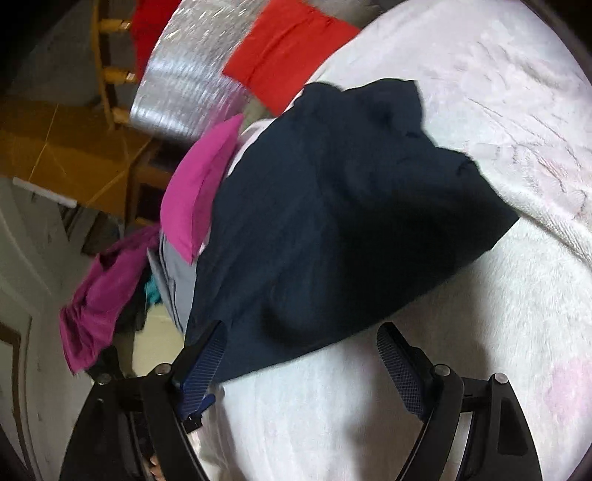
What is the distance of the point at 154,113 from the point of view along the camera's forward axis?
2.207 feet

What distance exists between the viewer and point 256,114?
31.66 inches

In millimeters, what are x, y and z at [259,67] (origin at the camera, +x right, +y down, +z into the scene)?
(-128, -616, 524)

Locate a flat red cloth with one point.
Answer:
(285,48)

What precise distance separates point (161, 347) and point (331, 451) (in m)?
0.754

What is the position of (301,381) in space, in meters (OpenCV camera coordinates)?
(0.002, 0.113, 0.191)

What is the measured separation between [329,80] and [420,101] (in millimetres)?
278

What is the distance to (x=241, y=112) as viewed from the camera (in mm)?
779

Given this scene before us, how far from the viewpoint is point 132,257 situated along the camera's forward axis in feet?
2.306

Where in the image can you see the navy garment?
(333,222)

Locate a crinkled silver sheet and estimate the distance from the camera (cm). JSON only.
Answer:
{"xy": [181, 89], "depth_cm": 62.0}

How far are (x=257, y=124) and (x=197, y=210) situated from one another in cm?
28.9

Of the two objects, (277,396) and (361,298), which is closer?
(361,298)

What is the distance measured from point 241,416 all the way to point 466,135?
1.307 ft

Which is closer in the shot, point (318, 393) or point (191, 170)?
point (318, 393)

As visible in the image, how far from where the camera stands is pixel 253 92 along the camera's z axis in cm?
59.0

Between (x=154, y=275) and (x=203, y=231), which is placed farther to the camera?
(x=154, y=275)

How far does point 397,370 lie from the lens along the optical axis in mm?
82

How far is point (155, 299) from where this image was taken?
710mm

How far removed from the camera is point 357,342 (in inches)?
6.19
